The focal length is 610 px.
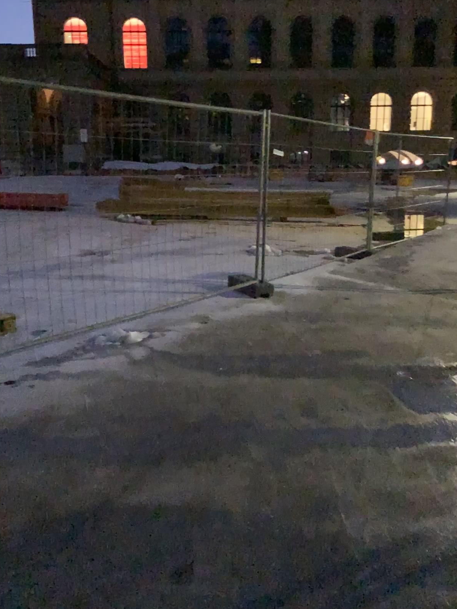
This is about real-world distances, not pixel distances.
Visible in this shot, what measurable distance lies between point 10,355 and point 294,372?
2035mm

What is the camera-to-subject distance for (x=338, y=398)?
3.96 meters

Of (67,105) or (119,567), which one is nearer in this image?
(119,567)

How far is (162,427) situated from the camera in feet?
11.4

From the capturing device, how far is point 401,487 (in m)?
2.90

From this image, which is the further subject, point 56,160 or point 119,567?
point 56,160

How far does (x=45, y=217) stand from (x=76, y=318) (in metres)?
0.87

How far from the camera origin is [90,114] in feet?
14.7

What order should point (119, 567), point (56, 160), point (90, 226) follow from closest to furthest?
point (119, 567) → point (56, 160) → point (90, 226)

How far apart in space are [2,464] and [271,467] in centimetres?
133

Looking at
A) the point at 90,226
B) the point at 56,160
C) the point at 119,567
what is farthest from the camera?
the point at 90,226

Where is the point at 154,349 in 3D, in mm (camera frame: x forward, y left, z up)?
(4768, 578, -353)

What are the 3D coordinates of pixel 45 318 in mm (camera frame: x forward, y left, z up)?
(4505, 1345, -101)

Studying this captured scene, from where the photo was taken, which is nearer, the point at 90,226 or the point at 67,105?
the point at 67,105

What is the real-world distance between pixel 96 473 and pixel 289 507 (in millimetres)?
939

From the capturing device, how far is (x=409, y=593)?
2181mm

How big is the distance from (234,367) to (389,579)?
93.2 inches

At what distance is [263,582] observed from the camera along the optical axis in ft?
7.30

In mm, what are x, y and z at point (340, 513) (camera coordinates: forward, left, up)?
(2669, -491, -913)

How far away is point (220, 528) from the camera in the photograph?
2.54 meters

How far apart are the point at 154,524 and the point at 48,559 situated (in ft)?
1.45

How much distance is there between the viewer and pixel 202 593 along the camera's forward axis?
2.16 metres

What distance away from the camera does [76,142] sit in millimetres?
4443
